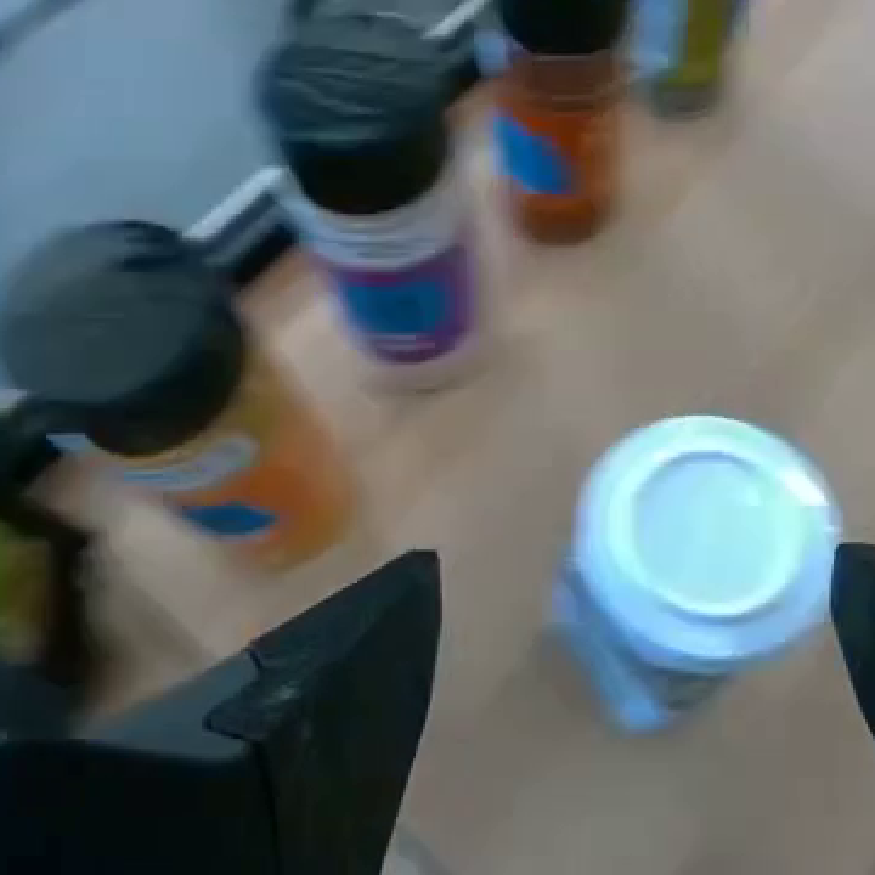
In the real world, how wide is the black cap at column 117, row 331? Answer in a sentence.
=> A grasp on the black cap at column 117, row 331 requires a jaw opening of about 4.7 cm.
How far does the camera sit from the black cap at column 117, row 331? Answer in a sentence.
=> The black cap at column 117, row 331 is at a depth of 14.9 cm.
